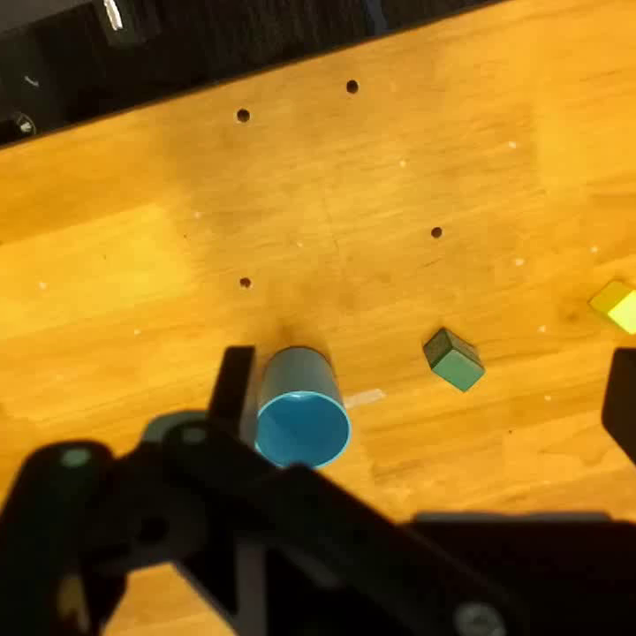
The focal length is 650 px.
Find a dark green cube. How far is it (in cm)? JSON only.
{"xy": [455, 360], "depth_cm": 53.8}
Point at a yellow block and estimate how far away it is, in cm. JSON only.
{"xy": [623, 306], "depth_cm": 53.6}
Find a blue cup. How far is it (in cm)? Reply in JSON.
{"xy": [298, 371], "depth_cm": 53.2}
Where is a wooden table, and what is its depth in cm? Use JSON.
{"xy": [372, 264], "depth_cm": 53.5}
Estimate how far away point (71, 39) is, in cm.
110.8
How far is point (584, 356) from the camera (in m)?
0.587
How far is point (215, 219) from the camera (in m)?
0.511
